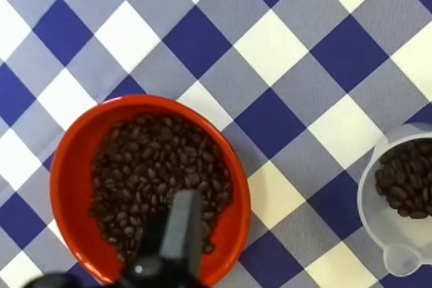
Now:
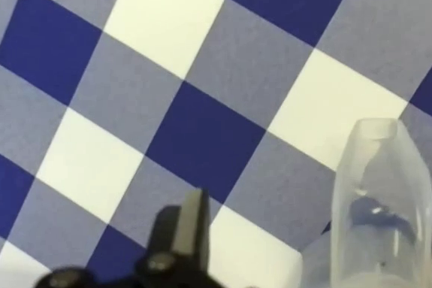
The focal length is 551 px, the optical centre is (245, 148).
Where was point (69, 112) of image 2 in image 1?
[270, 12]
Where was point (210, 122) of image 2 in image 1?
[357, 43]
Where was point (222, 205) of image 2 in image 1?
[346, 94]
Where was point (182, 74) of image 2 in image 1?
[350, 10]
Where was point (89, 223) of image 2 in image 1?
[257, 83]
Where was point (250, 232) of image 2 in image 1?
[357, 114]
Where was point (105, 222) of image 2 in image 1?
[268, 85]
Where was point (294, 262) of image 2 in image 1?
[378, 139]
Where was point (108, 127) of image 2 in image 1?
[292, 28]
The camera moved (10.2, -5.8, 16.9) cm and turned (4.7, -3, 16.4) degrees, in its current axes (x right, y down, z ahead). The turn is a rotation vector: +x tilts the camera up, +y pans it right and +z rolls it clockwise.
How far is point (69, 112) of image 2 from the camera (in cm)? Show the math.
Match in image 1: (270, 12)
Lens distortion: small
With the camera's turn undone = (270, 12) rotated by (-4.7, 3, -16.4) degrees = (265, 53)
Disparity in x = 265 - 69 = 196 px
Pixels from centre = 265 - 245 = 20 px
Depth = (focal length * move right - pixels from centre * move ahead) / disparity = (551 * 10.2 - 20 * 16.9) / 196 = (5620.2 - 338) / 196 = 5282.2 / 196 = 26.9 cm
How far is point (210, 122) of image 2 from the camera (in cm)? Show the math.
Match in image 1: (357, 43)
Lens distortion: small
With the camera's turn undone = (357, 43) rotated by (-4.7, 3, -16.4) degrees = (357, 57)
Disparity in x = 357 - 210 = 147 px
Pixels from centre = 357 - 245 = 112 px
Depth = (focal length * move right - pixels from centre * move ahead) / disparity = (551 * 10.2 - 112 * 16.9) / 147 = (5620.2 - 1892.8) / 147 = 3727.4 / 147 = 25.4 cm
